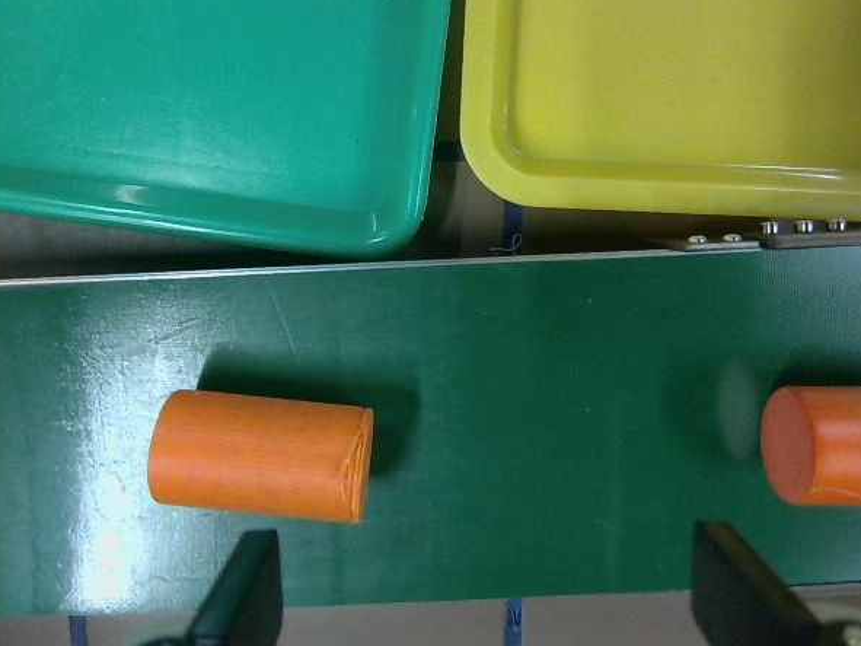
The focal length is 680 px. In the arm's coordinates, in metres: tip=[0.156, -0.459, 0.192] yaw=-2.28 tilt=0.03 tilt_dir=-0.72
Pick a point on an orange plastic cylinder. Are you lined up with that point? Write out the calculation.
Orange plastic cylinder: pixel (226, 449)
Where the gripper would land: (460, 408)
Error right in the picture: about -0.091 m
Error up in the picture: about -0.007 m
Picture right, in the arm's axes = (cos(yaw), sin(yaw)) = (cos(-2.28), sin(-2.28)) = (-0.651, -0.759)
Picture up, in the arm's axes = (-sin(yaw), cos(yaw)) = (0.759, -0.651)
Move = error right * picture right + error up * picture up = -0.091 * (-0.651, -0.759) + (-0.007) * (0.759, -0.651) = (0.054, 0.074) m
New position = tip + move = (0.156, -0.459) + (0.054, 0.074) = (0.210, -0.385) m
Length of the move = sqrt(0.054^2 + 0.074^2) = 0.092 m
Lined up (within 0.02 m)? 0.092 >= 0.02, so no
